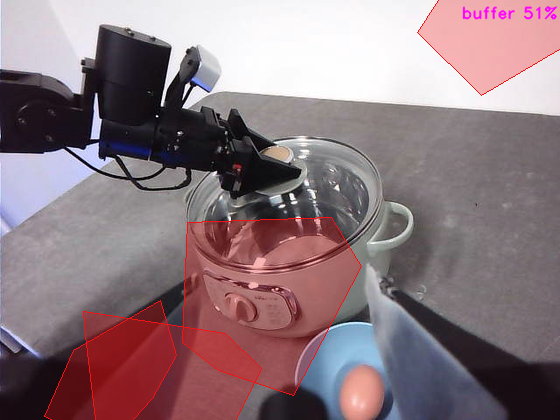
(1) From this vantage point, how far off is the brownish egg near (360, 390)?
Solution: 14.8 inches
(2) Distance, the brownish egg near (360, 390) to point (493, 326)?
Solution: 6.8 inches
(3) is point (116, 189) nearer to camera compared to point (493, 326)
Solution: Nope
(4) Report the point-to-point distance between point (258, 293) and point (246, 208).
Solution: 6.5 inches
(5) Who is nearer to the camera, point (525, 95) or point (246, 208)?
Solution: Point (246, 208)
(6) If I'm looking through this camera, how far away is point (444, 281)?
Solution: 19.4 inches
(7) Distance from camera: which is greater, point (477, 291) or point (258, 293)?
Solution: Point (477, 291)
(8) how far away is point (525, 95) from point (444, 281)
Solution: 16.8 inches
